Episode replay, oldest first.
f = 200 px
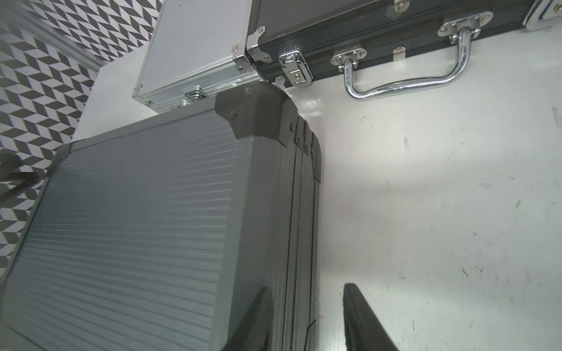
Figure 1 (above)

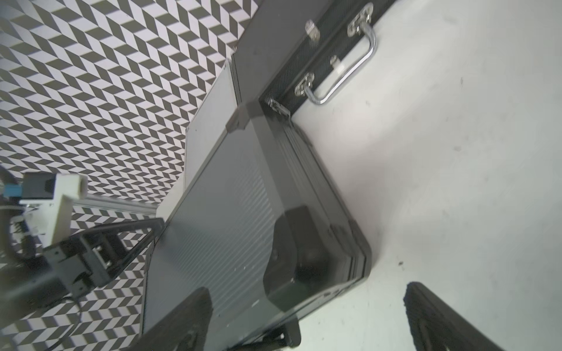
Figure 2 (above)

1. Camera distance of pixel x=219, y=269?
18.4 centimeters
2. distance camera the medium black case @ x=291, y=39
26.6 centimeters
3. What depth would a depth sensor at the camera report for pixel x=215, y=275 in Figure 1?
11.4 centimeters
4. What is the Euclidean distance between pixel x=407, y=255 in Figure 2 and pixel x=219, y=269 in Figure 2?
16.6 centimeters
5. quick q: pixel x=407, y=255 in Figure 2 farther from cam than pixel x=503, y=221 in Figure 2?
Yes
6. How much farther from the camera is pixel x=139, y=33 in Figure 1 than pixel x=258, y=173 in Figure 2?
32.2 centimeters
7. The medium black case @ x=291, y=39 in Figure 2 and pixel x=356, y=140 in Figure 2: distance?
16.1 centimeters
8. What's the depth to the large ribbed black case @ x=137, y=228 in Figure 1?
15.1 centimeters
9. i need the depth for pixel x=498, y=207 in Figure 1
14.4 centimeters
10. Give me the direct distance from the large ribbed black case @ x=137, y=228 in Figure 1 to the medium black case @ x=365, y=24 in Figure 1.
24.6 centimeters
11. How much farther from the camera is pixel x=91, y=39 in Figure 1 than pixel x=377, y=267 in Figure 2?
34.5 centimeters
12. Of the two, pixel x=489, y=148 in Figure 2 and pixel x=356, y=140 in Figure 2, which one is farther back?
Pixel x=356, y=140 in Figure 2
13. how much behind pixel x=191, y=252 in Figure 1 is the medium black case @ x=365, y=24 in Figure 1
4.6 centimeters
